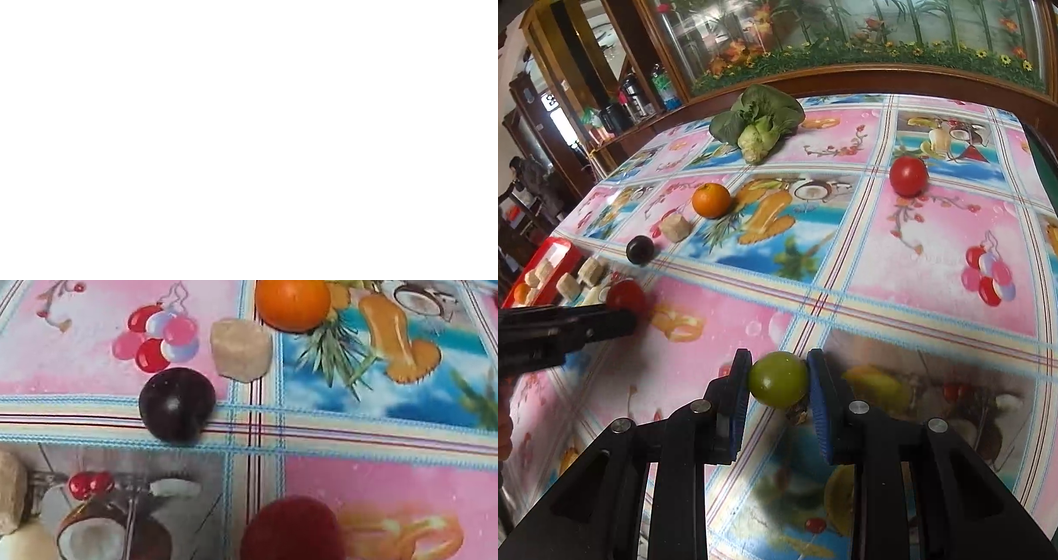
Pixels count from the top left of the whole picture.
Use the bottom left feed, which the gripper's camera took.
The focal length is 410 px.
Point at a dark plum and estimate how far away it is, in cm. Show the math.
Position in the image: (174, 411)
Edges: (156, 439), (195, 370)
Apparent span = √((195 − 156)² + (439 − 370)²) = 79 px
Real span ≈ 2.7 cm
Depth = focal length × real span / apparent span = 410 × 2.7 / 79 = 14.0 cm
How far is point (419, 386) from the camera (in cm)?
18.3
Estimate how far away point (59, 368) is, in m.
0.15
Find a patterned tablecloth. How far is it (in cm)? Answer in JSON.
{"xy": [430, 493], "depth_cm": 15.5}
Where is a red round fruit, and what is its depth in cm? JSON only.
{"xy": [293, 546], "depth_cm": 10.6}
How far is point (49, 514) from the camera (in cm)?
12.4
